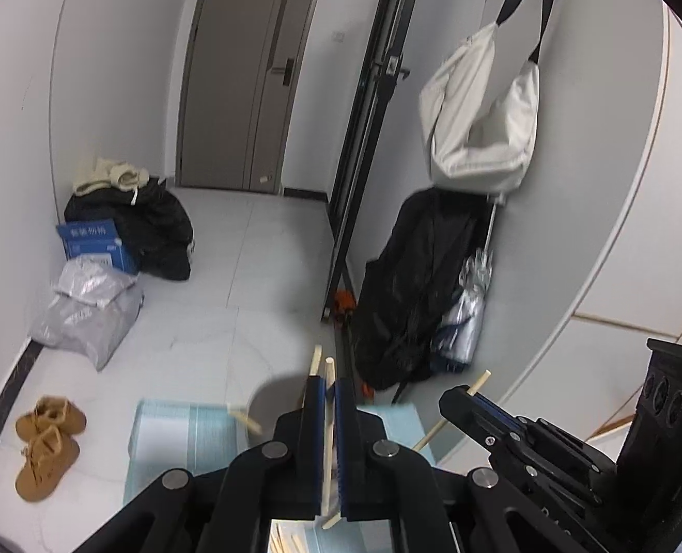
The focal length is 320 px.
farther object (the spot at <175, 235> | the spot at <287, 438>)	The spot at <175, 235>.
nearer of the spot at <191, 358> and the spot at <438, 268>	The spot at <438, 268>.
viewer distance to the spot at <132, 251>	107.7 cm.
the spot at <316, 101> camera distance	209.7 cm.
the spot at <317, 318> z distance from camera	130.7 cm.
